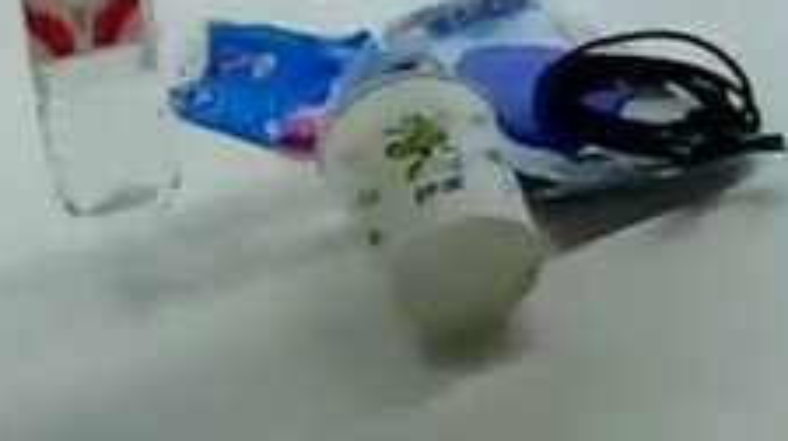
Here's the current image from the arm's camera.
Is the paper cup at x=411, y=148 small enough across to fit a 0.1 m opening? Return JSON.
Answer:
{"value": true}
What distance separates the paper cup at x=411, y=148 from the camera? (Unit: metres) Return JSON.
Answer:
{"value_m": 0.252}
